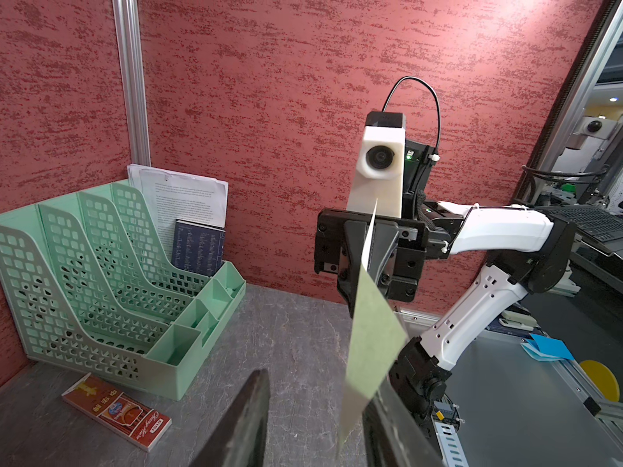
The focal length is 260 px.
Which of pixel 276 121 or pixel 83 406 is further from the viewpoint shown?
pixel 276 121

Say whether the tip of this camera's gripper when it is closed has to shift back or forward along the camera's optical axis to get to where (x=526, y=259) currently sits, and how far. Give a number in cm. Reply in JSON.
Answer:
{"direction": "forward", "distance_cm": 32.0}

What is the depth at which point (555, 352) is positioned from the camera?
2.499 feet

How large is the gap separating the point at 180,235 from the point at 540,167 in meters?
0.927

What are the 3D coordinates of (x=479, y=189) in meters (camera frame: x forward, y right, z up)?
(0.689, 0.446, 0.110)

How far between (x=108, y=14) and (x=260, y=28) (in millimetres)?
322

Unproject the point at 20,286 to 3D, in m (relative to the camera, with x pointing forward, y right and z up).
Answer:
(0.458, -0.501, -0.085)

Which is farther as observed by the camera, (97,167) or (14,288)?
(97,167)

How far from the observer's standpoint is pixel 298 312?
2.502 feet

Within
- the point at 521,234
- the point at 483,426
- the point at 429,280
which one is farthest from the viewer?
the point at 429,280

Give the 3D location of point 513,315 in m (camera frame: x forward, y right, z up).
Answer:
(0.839, 0.653, -0.248)

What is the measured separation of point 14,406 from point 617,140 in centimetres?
118.4

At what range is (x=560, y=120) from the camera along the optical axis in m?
0.591

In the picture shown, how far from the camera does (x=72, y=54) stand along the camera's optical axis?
507 millimetres

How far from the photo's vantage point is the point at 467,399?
606 mm

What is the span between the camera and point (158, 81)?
660 millimetres

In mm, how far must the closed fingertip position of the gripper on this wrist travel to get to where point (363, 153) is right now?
150

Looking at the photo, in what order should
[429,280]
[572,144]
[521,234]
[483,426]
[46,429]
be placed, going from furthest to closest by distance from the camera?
[429,280] → [572,144] → [483,426] → [46,429] → [521,234]

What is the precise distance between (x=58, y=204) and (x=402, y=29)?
795 mm

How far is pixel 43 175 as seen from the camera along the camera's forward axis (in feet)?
1.631

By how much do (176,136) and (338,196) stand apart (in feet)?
1.519

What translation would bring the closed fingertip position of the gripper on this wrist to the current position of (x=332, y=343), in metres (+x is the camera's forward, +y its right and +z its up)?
(0.586, 0.053, -0.218)

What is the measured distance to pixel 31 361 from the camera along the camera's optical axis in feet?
1.734

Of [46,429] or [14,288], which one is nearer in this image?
[46,429]

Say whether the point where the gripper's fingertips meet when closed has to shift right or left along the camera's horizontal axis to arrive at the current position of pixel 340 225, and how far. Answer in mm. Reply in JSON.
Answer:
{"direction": "right", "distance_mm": 24}

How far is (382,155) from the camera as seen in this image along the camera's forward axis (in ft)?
0.642

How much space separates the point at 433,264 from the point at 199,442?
2.278 ft
